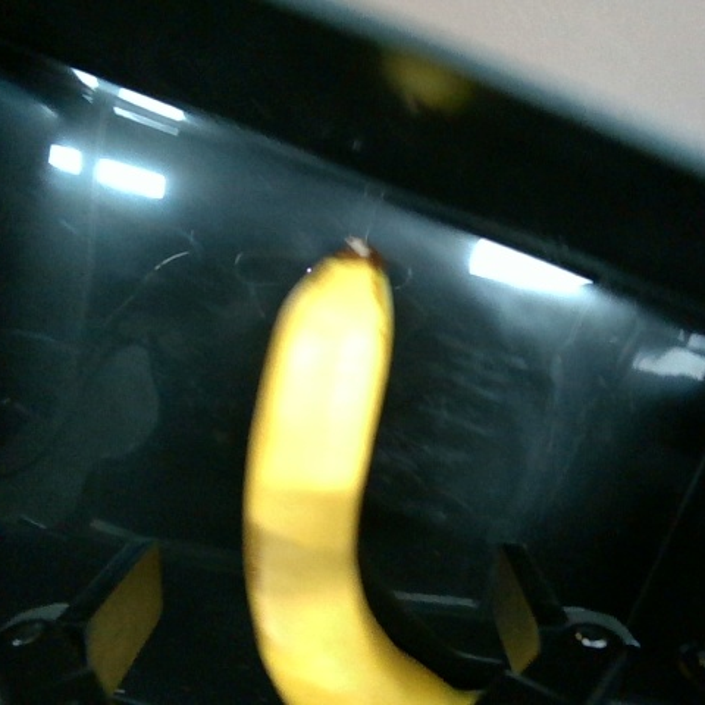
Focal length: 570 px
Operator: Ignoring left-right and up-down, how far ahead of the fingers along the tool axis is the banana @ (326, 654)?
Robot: Approx. 0.012 metres.
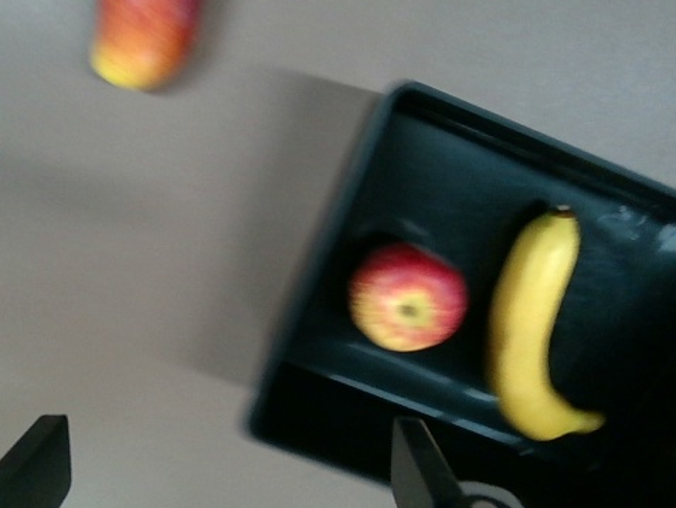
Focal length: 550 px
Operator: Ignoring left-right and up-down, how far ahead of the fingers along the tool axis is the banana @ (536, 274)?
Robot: Approx. 0.219 metres.
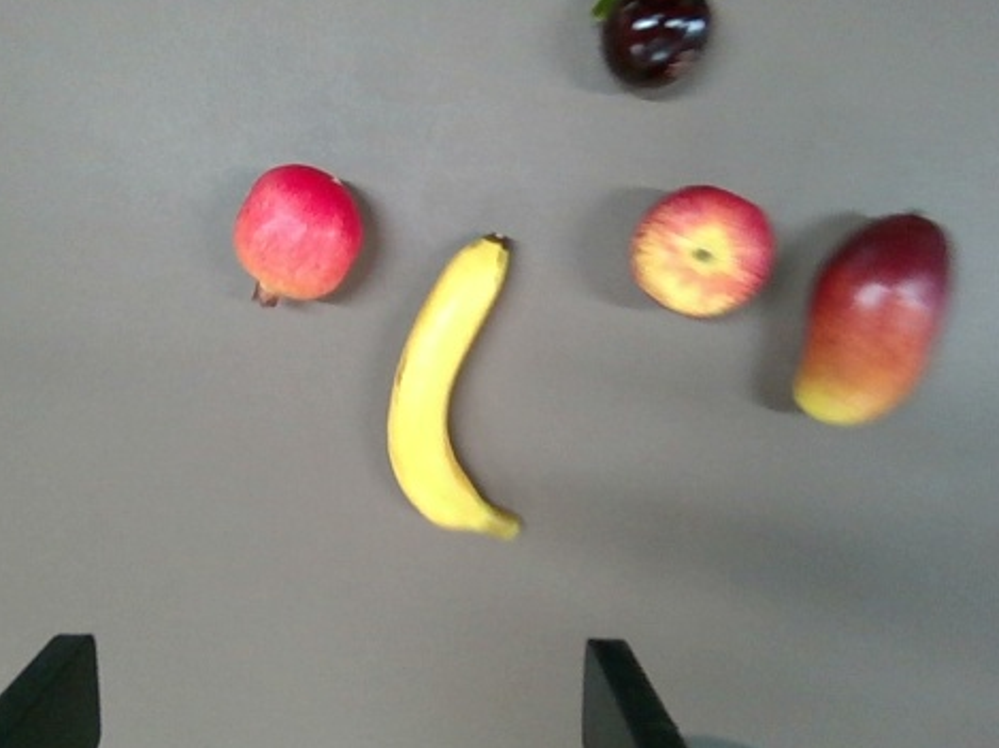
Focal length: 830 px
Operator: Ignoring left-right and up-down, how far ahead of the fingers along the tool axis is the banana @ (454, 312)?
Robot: Approx. 0.335 metres.
